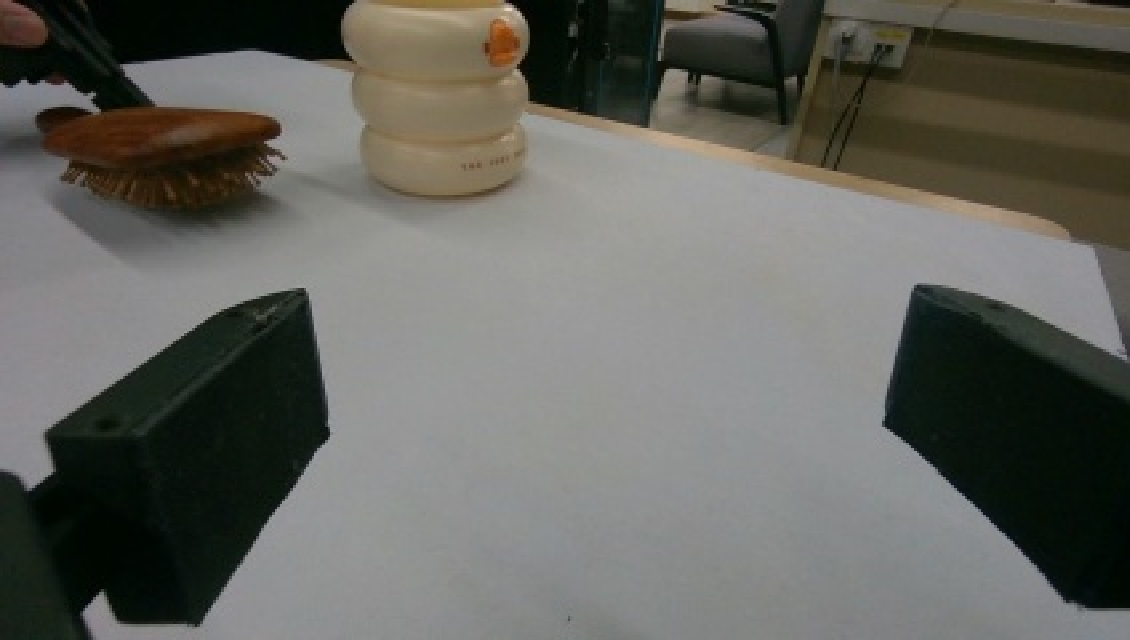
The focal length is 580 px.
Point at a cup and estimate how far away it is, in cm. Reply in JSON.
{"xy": [438, 92], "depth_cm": 30.8}
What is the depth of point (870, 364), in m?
0.23
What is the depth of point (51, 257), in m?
0.27
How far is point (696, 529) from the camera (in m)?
0.16
